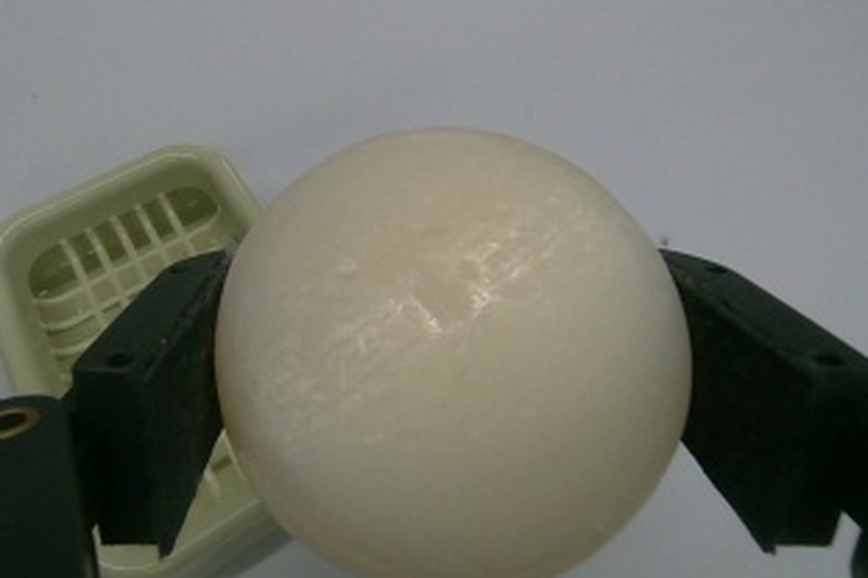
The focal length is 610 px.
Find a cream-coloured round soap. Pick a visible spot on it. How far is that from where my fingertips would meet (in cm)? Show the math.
Where the fingertips would meet: pixel (425, 294), depth ≈ 11.4 cm
Cream-coloured round soap: pixel (453, 347), depth ≈ 7.1 cm
Forward = object depth - fingertip depth = 7.1 - 11.4 = -4.3 cm
Right of the fingertips ≈ 0.0 cm
Down from the fingertips ≈ 0.3 cm
Straight-line distance = √(forward² + right² + down²) = √((-4.3)² + 0.0² + 0.3²) = 4.3 cm
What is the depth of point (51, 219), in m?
0.19
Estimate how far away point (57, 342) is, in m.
0.19
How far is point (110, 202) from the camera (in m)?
0.20
